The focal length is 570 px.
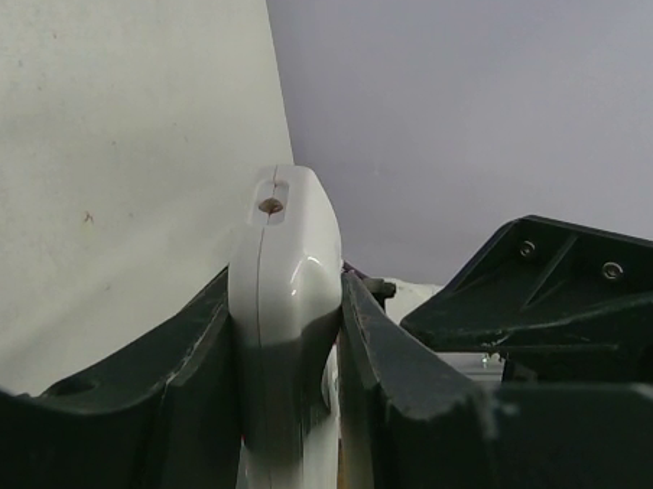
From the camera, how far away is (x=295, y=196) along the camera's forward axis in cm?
12.9

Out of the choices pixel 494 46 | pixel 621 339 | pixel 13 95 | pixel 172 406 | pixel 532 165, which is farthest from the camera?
pixel 532 165

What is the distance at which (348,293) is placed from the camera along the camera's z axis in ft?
0.405

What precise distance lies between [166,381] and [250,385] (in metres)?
0.049

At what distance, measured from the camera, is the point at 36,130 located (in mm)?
323

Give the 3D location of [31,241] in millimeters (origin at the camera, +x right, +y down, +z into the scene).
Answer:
(-167, -2, 316)

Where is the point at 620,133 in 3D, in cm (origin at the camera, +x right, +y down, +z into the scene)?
(36.1, -13.7, 69.4)

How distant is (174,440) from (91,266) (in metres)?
0.325

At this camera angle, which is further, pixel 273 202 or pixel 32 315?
pixel 32 315

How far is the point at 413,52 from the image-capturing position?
28.02 inches

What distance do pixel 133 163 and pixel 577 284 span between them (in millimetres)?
324

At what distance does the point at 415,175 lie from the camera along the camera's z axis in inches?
30.41

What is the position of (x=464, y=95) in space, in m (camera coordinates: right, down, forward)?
(0.176, -0.190, 0.718)

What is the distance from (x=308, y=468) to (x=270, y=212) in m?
0.063

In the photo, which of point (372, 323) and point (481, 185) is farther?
point (481, 185)

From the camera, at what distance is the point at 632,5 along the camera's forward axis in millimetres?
639

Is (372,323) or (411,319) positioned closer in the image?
(372,323)

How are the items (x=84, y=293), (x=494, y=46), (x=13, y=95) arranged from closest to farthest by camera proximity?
(x=13, y=95)
(x=84, y=293)
(x=494, y=46)

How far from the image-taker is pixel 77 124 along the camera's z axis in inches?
14.03

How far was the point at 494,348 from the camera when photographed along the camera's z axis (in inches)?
6.56

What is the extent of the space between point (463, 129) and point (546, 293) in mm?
581

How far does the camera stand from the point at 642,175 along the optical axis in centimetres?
70.8

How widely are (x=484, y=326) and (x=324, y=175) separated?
25.48 inches
